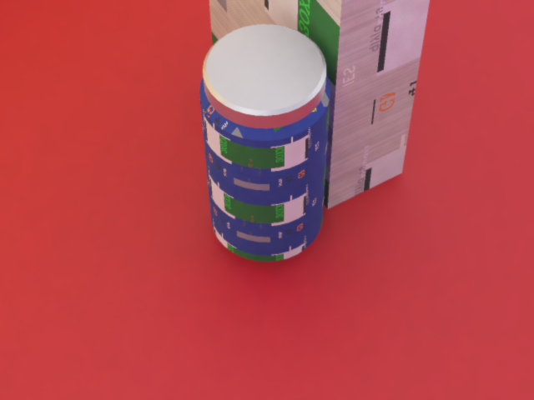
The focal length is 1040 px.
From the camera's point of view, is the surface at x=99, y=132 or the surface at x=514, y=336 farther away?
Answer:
The surface at x=99, y=132
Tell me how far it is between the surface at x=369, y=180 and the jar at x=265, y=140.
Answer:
15.3 cm
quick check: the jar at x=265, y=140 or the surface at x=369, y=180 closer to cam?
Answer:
The jar at x=265, y=140
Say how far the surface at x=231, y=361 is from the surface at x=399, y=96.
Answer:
19.6 cm
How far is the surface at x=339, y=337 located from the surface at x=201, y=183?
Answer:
15.1 cm
